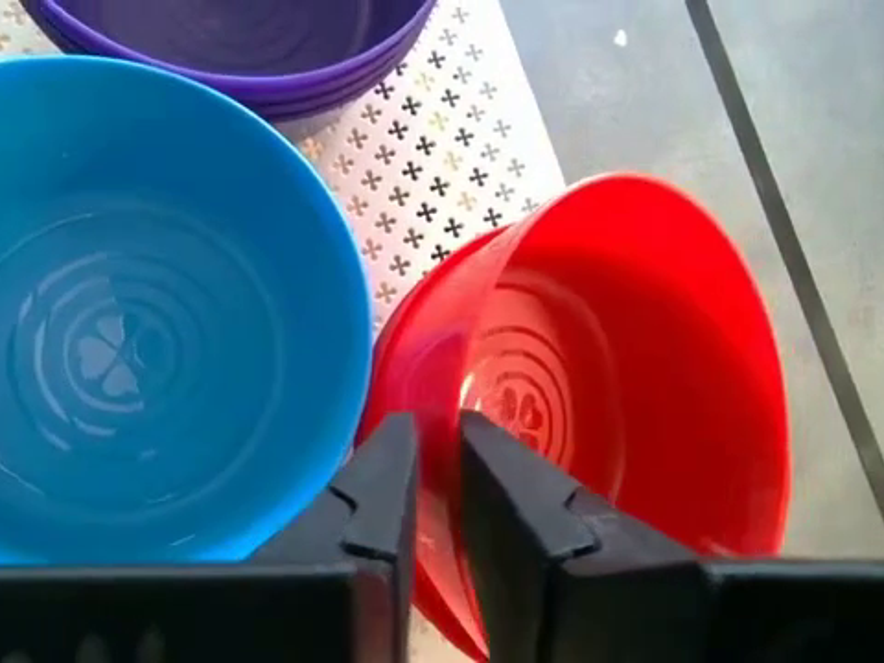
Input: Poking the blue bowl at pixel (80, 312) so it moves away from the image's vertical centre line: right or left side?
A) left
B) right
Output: B)
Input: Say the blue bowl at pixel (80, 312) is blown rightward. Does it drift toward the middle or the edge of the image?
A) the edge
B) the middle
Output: B)
